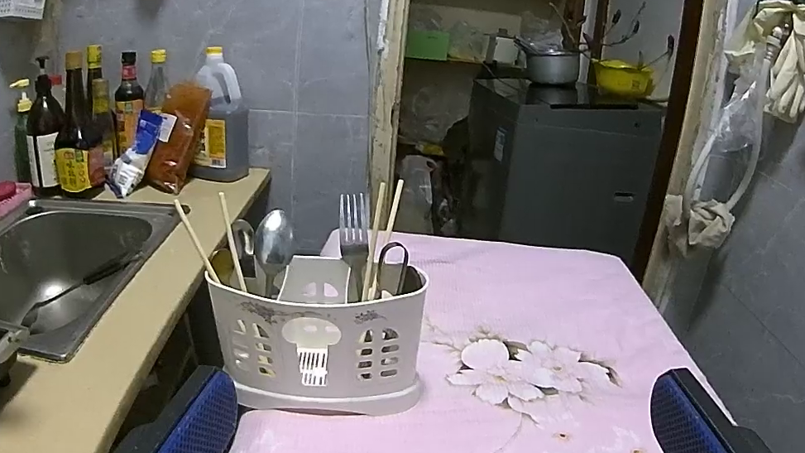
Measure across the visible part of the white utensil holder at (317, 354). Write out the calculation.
Physical size ≈ 13.8 cm
Edges: (310, 410), (318, 258)
Size in the image = sqrt((318 - 310)^2 + (410 - 258)^2) = 152 px
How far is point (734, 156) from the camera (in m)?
1.018
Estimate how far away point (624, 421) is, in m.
0.456
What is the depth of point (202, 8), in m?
0.862
